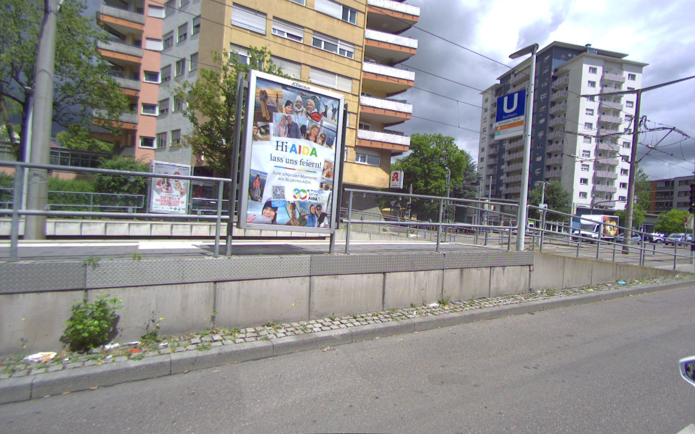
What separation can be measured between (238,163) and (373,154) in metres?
29.4

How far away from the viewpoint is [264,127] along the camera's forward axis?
172 inches

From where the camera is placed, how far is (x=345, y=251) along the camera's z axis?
5.15 meters

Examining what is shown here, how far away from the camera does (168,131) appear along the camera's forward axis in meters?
29.6

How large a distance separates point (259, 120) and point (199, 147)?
20497mm

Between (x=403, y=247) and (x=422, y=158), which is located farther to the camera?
(x=422, y=158)

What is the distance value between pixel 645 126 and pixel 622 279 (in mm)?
17164

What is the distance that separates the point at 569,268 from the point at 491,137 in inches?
130

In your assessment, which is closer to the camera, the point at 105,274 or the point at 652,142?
the point at 105,274

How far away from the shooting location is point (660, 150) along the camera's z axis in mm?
20184

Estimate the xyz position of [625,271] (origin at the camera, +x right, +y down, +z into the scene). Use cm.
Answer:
(732, 132, 948)

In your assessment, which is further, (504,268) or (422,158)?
(422,158)

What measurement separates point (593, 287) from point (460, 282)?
375 cm

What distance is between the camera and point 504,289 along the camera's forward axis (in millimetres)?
6834

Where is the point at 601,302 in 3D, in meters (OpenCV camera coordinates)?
(4.88, 1.54, 6.91)

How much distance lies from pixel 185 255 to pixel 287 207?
1.32 meters

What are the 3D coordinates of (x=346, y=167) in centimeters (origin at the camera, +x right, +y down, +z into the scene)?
(-30, -423, 3020)

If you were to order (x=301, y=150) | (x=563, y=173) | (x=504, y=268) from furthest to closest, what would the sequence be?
(x=563, y=173)
(x=504, y=268)
(x=301, y=150)

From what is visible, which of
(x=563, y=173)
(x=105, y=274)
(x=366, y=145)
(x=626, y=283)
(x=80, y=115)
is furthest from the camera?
(x=563, y=173)

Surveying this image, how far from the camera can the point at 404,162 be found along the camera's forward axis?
39044mm

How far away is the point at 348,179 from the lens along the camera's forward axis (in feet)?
99.4

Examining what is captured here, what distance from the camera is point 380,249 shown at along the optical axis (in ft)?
19.2

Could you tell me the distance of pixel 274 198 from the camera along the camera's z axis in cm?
456
